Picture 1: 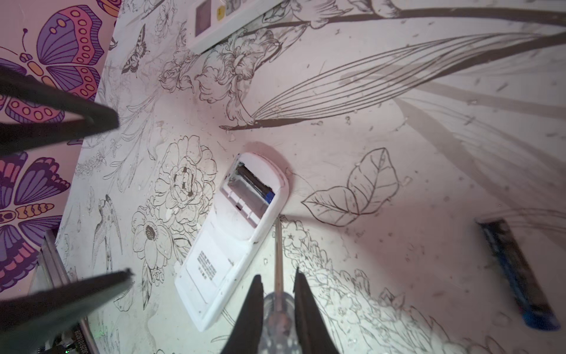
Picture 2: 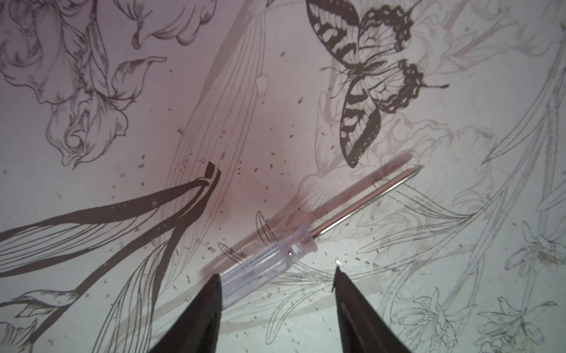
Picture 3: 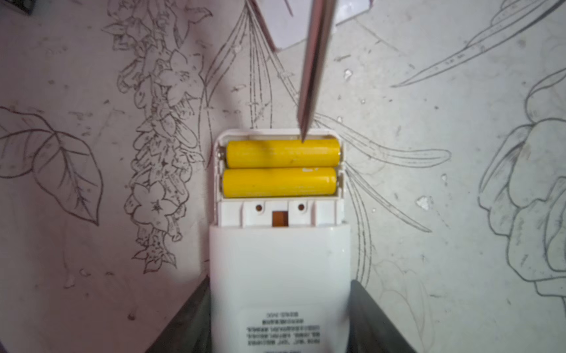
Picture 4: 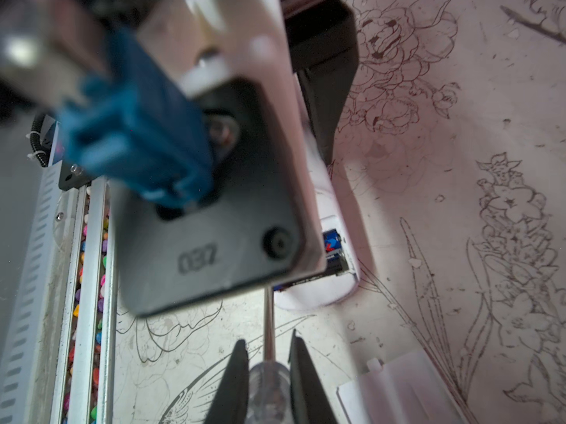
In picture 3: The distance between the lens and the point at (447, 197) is 10.3 cm.
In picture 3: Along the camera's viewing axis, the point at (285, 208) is 8.4 cm out.
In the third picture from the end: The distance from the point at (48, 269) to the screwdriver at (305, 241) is 16.5 cm.
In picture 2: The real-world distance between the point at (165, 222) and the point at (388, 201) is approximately 13.5 cm.
